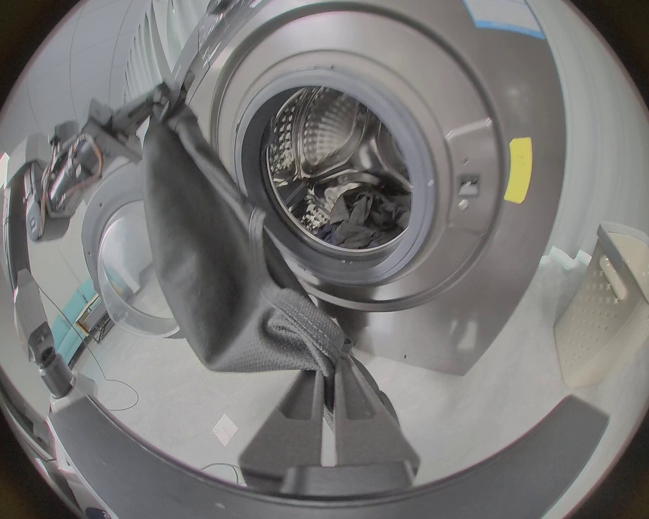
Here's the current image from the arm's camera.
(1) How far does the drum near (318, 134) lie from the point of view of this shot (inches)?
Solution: 17.8
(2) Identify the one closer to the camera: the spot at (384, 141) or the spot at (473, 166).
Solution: spot at (473, 166)
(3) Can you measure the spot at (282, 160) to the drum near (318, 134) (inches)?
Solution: 5.3
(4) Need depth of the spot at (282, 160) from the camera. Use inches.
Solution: 19.6
